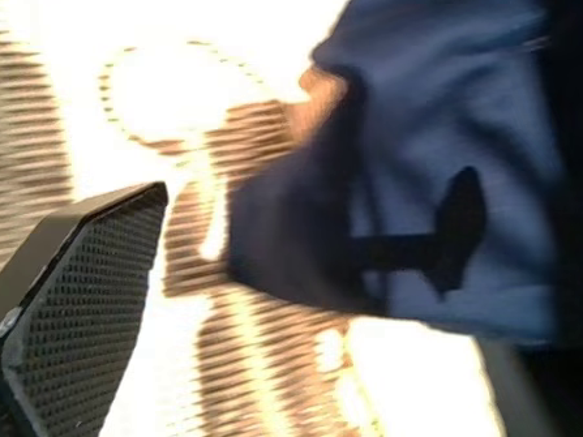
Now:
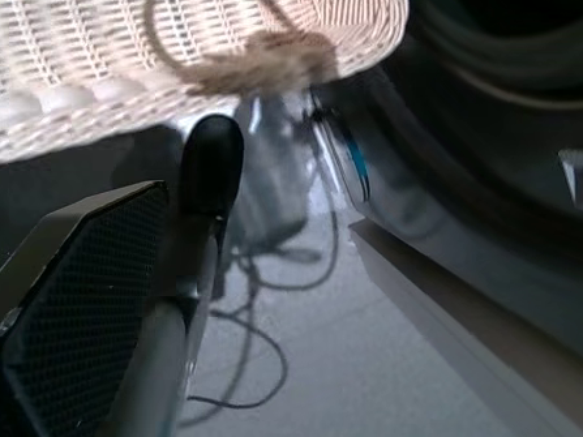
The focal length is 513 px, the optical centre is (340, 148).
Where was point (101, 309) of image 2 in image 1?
on the gripper
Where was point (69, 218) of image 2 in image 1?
on the gripper
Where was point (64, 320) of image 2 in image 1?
on the gripper
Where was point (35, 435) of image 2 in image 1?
on the gripper
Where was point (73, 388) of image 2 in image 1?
on the gripper
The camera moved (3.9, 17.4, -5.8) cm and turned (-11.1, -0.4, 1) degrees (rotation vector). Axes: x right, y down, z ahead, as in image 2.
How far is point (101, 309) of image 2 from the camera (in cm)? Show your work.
In image 1: it moves with the camera, so can't triangulate
Depth: about 8.7 cm
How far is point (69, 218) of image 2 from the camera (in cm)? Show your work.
In image 1: it moves with the camera, so can't triangulate
Depth: about 8.7 cm
